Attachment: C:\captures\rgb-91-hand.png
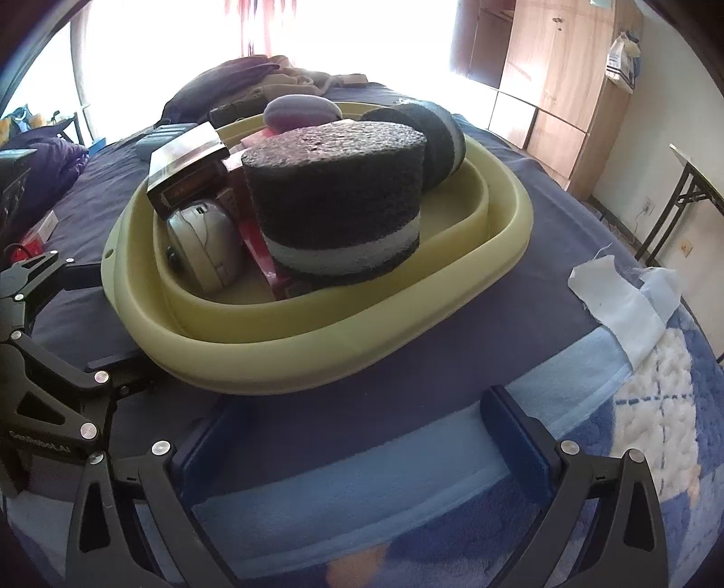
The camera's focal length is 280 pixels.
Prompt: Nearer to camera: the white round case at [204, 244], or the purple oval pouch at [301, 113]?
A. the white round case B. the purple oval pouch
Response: A

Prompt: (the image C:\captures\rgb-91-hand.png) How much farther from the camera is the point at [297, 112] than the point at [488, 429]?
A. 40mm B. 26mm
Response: A

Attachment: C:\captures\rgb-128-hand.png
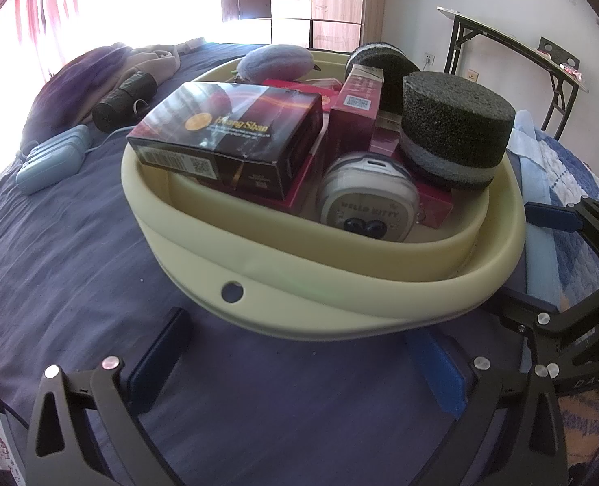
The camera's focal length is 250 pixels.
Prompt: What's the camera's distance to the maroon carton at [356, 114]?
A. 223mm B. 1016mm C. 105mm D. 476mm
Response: C

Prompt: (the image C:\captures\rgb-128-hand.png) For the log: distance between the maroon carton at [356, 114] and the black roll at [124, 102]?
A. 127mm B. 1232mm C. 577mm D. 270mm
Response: D

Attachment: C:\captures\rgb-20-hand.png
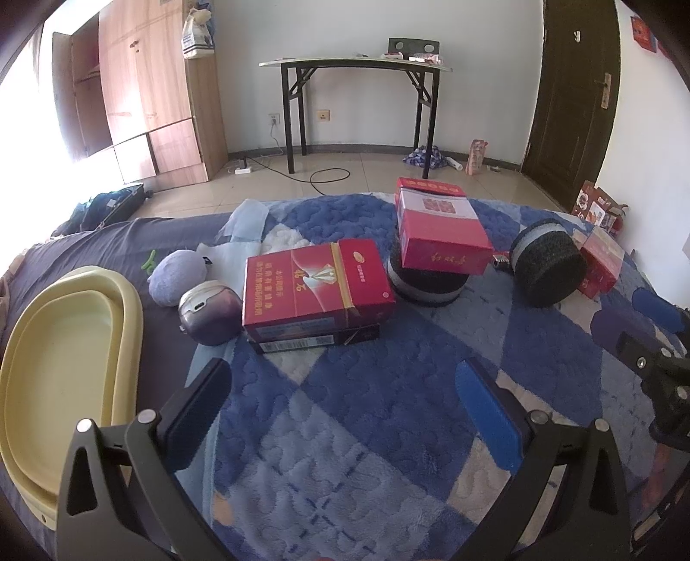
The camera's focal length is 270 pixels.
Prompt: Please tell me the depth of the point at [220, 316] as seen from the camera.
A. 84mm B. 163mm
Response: B

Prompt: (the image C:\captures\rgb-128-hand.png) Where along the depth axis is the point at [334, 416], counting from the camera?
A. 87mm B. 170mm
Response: A

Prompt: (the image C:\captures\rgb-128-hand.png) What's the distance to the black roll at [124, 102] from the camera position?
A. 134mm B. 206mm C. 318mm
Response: B

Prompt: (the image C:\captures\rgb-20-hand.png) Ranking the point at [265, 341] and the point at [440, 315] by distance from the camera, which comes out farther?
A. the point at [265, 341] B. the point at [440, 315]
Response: B

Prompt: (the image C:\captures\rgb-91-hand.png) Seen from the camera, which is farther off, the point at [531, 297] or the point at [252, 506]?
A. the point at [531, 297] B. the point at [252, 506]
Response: A

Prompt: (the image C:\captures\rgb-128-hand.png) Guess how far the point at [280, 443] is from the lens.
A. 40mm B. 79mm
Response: B

